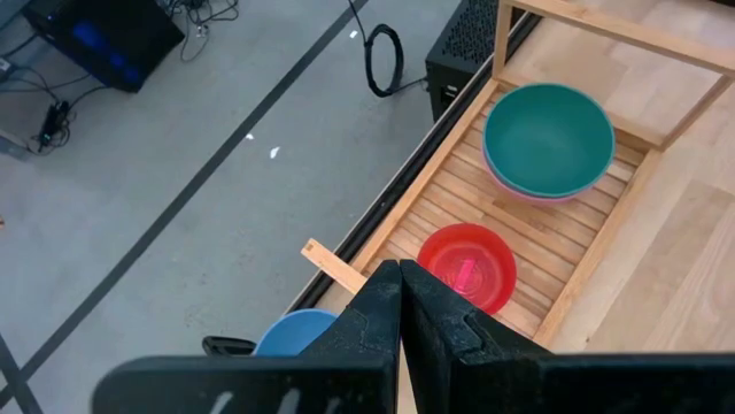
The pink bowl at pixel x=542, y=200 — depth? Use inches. 17.2 in
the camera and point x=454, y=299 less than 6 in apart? yes
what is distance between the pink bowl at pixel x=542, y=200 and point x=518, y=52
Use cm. 30.0 cm
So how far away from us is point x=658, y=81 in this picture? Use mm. 535 mm
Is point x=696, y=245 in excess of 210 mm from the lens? yes
